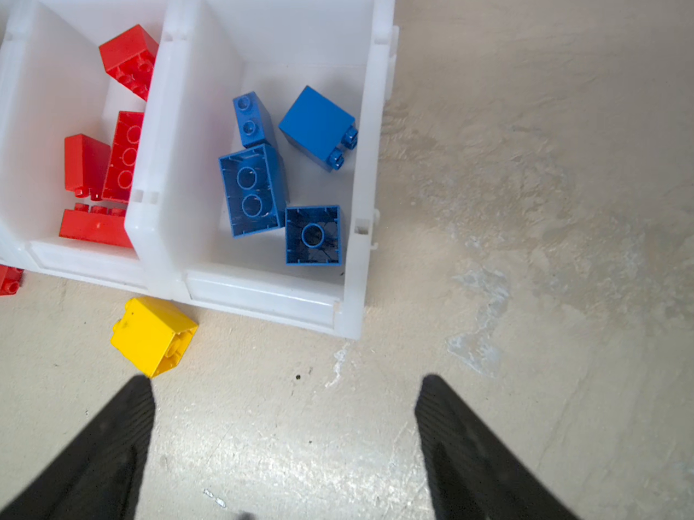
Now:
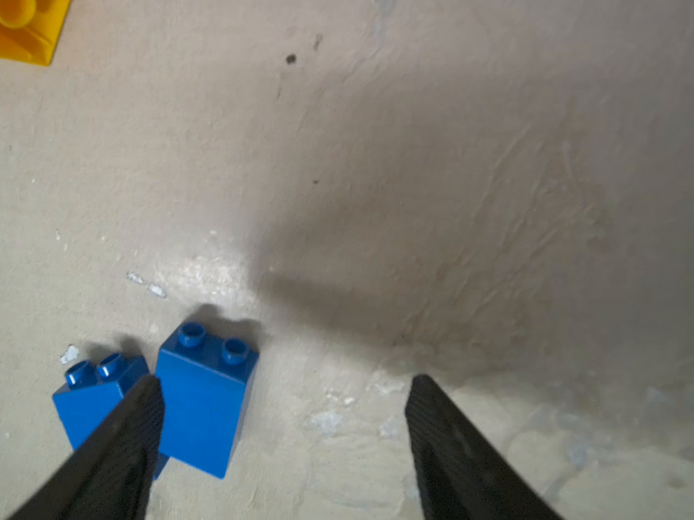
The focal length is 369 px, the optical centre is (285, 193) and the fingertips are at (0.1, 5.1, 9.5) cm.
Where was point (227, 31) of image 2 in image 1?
[269, 359]
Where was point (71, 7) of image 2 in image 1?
[192, 339]
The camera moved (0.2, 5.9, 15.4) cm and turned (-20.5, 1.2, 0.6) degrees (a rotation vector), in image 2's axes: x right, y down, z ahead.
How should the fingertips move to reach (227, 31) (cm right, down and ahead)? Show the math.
In image 1: (269, 359)
Lens distortion: small, but non-square pixels can throw off triangulation
Depth by eye ≈ 11.8 cm
Right of the camera ≈ -1.8 cm
Down from the camera ≈ -4.8 cm
Offset = (right, down, depth) - fingertips = (-1.8, -4.8, 11.8) - (0.1, 5.1, 9.5) = (-1.9, -9.9, 2.3) cm
Between the fingers? no
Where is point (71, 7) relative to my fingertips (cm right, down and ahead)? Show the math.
In image 1: (192, 339)
Lens distortion: small, but non-square pixels can throw off triangulation
Depth by eye ≈ 12.8 cm
Right of the camera ≈ -7.4 cm
Down from the camera ≈ -6.0 cm
Offset = (right, down, depth) - fingertips = (-7.4, -6.0, 12.8) - (0.1, 5.1, 9.5) = (-7.5, -11.1, 3.3) cm
Between the fingers? no
